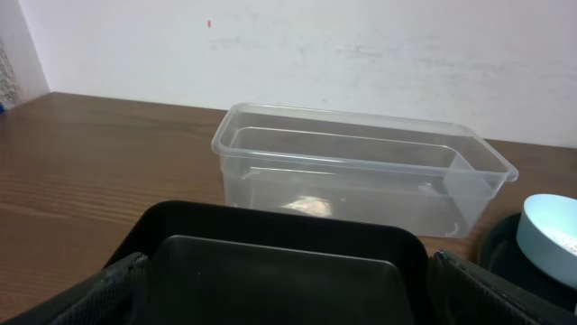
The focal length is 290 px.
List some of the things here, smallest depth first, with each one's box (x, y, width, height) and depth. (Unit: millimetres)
- black plastic tray: [107, 201, 328, 123]; 285 mm
- clear plastic container: [212, 104, 306, 133]; 294 mm
- black round plate: [479, 213, 98, 99]; 324 mm
- light blue bowl: [517, 194, 60, 95]; 348 mm

